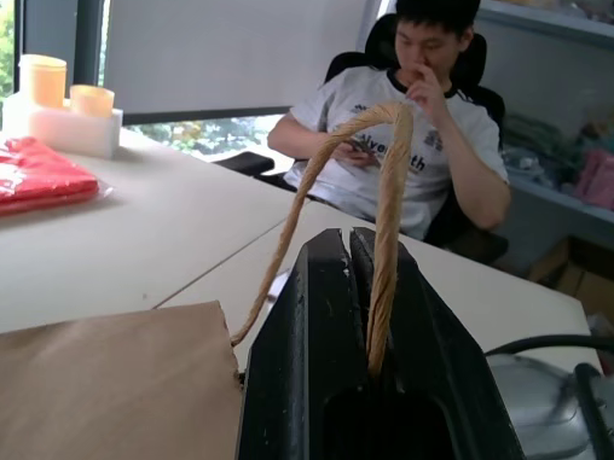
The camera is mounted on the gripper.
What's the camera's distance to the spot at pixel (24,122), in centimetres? Looks like 62.8 cm.
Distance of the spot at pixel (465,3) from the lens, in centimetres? About 91.2 cm from the camera.
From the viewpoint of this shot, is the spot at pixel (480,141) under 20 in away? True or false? False.
